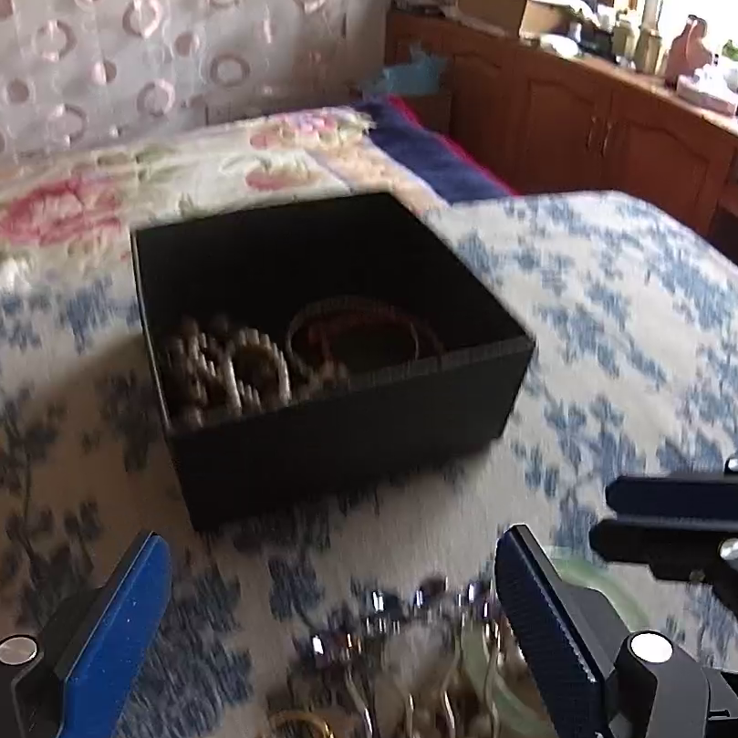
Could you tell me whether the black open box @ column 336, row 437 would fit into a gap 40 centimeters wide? yes
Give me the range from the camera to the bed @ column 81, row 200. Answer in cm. about 100.6 centimeters
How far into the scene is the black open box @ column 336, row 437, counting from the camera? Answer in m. about 0.179 meters
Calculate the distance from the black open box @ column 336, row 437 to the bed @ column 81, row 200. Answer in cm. about 105.3 centimeters
